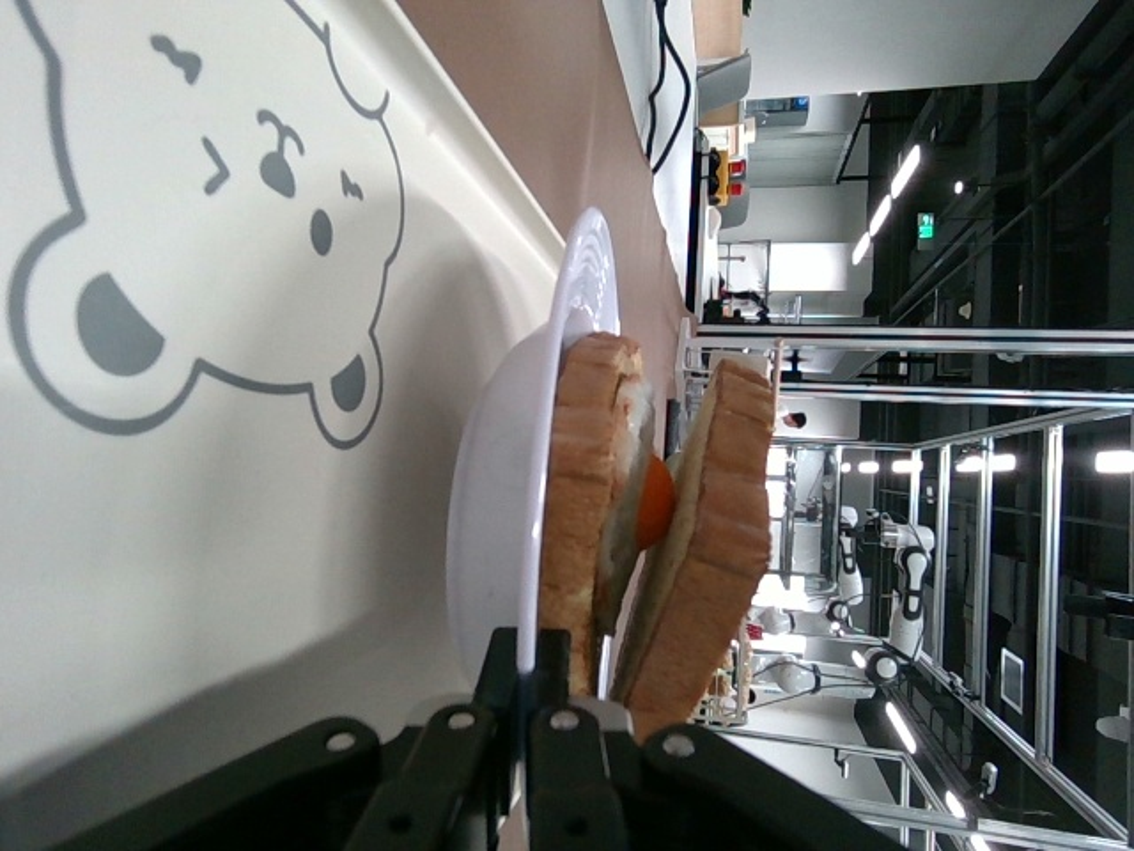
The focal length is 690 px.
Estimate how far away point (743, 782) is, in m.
0.102
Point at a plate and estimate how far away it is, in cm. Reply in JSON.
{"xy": [502, 456], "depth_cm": 16.0}
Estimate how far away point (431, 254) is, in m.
0.222
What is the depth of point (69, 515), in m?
0.104
